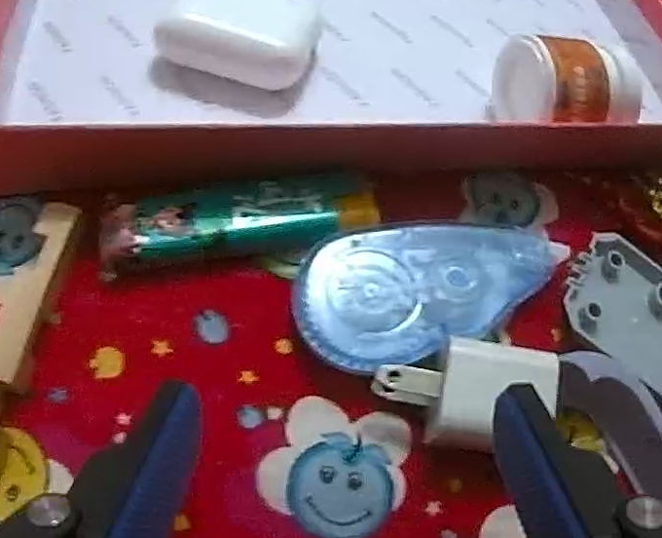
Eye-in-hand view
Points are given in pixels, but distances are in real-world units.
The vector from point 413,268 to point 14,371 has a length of 11 cm.
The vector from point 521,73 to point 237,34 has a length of 10 cm.
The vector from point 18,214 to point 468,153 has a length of 14 cm.
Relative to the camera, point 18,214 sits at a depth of 17 cm.
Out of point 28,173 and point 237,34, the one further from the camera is point 237,34.
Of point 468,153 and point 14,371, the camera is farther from point 468,153.
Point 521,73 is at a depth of 19 cm.
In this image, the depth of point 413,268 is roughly 16 cm.
